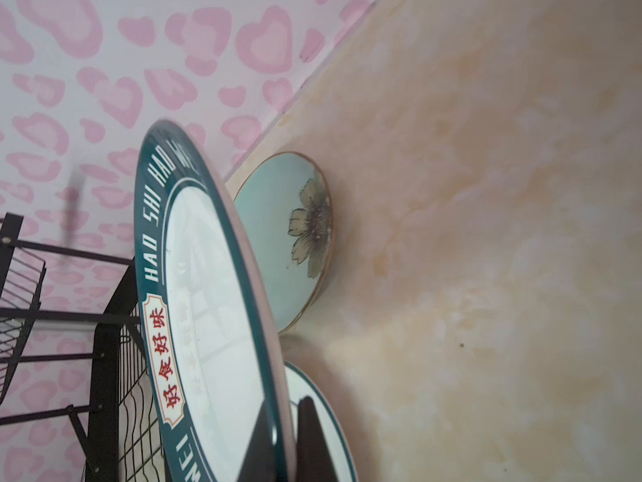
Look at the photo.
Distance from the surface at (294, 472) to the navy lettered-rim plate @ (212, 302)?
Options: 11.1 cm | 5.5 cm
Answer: 11.1 cm
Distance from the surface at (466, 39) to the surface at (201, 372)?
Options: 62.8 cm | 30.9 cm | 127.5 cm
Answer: 30.9 cm
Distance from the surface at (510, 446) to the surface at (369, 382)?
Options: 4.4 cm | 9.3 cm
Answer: 9.3 cm
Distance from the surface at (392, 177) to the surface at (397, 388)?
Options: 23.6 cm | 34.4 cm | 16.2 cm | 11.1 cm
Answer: 16.2 cm
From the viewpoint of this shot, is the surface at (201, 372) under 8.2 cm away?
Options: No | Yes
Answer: No
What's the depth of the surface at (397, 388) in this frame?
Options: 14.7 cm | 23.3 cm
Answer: 23.3 cm
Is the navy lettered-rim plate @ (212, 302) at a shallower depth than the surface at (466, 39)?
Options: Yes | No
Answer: Yes
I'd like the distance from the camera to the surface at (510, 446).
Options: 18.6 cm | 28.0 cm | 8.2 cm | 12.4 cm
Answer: 18.6 cm
